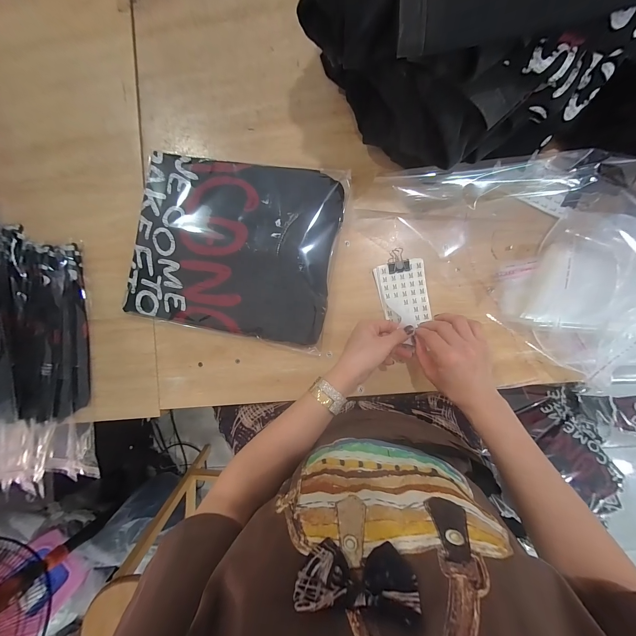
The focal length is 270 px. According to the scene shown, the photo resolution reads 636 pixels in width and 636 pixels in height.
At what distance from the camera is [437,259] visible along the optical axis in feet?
1.404

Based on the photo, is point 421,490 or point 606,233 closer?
point 421,490

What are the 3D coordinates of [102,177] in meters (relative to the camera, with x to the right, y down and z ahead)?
(-0.400, -0.260, 0.499)

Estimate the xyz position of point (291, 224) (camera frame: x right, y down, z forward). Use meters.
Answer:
(-0.041, -0.148, 0.424)

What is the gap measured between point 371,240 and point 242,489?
0.385 m

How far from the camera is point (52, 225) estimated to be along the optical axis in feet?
1.529

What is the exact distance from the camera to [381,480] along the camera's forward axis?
0.808 ft

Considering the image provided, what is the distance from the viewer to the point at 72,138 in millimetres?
498

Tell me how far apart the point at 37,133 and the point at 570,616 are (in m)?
0.906

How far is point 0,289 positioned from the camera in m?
0.399

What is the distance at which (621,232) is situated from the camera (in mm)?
332

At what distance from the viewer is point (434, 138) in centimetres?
33.2

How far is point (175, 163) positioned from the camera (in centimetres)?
45.3

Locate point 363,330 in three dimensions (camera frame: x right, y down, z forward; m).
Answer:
(0.065, 0.018, 0.383)

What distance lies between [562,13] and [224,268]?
1.536ft

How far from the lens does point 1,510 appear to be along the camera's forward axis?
100.7 cm

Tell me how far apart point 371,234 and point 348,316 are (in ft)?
0.461

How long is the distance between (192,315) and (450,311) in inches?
16.47

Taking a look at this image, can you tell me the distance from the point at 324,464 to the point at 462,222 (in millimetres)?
401

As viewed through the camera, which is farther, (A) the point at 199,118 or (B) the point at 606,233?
(A) the point at 199,118

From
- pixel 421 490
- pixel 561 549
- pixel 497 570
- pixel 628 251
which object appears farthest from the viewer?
pixel 628 251

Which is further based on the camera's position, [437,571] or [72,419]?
[72,419]

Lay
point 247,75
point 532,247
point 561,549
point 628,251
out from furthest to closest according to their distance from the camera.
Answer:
point 247,75
point 532,247
point 628,251
point 561,549
